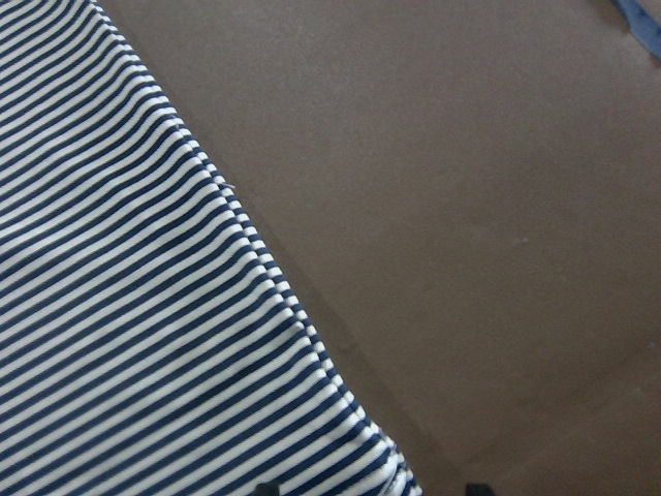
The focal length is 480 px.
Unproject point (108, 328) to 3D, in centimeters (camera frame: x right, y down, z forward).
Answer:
(-8.5, 3.1, 18.2)

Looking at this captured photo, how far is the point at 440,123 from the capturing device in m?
0.191

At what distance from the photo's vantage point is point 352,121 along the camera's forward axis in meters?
0.195

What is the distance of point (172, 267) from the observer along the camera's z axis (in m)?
0.184

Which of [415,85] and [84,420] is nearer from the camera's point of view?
[84,420]

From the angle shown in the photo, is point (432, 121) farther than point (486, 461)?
Yes

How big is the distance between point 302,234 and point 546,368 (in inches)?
4.00

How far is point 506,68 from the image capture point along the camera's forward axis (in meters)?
0.193

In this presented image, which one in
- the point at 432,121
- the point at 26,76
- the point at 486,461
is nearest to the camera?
the point at 486,461

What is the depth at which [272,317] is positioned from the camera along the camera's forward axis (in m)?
0.175

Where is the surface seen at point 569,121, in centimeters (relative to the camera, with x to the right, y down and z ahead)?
(9.3, -4.9, 18.6)

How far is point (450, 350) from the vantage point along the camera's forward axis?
0.567 feet

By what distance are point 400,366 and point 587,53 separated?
145mm

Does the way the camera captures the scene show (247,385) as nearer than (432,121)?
Yes

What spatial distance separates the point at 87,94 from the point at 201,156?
0.062 m

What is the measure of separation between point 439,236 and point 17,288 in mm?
168

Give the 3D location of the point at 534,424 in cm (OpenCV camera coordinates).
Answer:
(7.0, 6.2, 16.5)

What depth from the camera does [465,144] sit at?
0.188 m

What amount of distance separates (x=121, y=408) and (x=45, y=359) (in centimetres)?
3.7

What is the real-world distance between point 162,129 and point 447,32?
125 mm

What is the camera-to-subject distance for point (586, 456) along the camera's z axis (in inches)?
6.36

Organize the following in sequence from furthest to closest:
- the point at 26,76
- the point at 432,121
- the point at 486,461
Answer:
1. the point at 26,76
2. the point at 432,121
3. the point at 486,461

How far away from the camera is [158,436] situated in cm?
17.0
